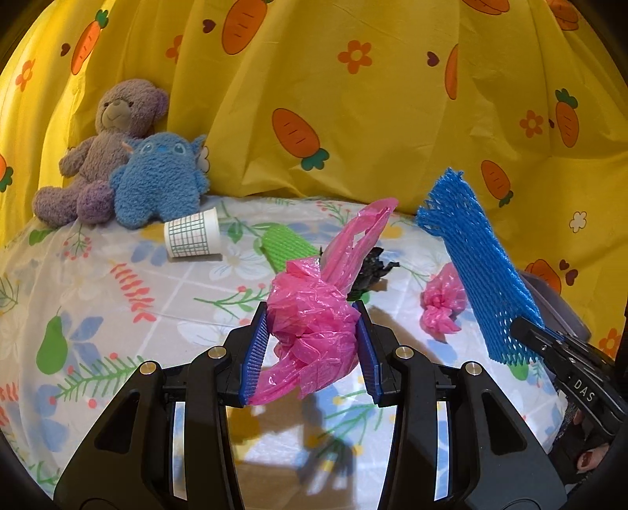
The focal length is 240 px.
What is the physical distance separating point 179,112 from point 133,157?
0.453ft

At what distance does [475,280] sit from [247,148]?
0.40 meters

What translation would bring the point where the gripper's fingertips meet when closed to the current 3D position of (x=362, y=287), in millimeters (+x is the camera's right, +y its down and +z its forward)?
(65, 12, 164)

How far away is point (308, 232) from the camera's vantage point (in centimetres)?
43.0

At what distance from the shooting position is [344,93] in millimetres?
419

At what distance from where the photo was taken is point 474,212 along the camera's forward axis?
0.14 meters

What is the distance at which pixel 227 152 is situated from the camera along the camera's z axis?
15.50 inches

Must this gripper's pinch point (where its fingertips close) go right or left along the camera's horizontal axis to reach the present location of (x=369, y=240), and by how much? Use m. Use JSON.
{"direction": "right", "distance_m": 0.030}

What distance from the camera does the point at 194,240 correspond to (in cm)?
28.7

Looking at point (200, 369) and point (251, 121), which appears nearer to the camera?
point (200, 369)

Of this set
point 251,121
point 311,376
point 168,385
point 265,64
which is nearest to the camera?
point 168,385

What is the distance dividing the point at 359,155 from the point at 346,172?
5.2 centimetres

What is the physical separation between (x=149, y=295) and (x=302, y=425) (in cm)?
22.1

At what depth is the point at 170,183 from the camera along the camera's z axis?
1.143 feet

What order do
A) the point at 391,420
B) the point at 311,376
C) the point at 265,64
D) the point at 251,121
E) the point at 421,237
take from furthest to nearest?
the point at 421,237 > the point at 251,121 > the point at 265,64 > the point at 391,420 > the point at 311,376

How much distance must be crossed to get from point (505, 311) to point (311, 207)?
0.41m

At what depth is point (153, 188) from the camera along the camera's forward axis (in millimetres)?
334

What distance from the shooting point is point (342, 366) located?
99mm

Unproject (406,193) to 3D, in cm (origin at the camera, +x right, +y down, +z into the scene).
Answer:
(21.1, -12.3, 48.7)

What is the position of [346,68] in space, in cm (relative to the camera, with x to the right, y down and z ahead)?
(7.5, -38.3, 39.3)

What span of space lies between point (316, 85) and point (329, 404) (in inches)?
21.02

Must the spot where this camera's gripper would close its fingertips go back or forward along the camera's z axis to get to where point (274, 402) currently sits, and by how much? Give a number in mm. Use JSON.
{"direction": "forward", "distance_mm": 43}

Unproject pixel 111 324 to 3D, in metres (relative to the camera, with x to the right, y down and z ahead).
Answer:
(-0.218, 0.082, 0.184)

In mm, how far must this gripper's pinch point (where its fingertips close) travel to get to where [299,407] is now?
109

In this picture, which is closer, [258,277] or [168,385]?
[168,385]

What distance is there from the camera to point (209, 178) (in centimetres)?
43.3

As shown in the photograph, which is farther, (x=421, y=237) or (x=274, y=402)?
(x=421, y=237)
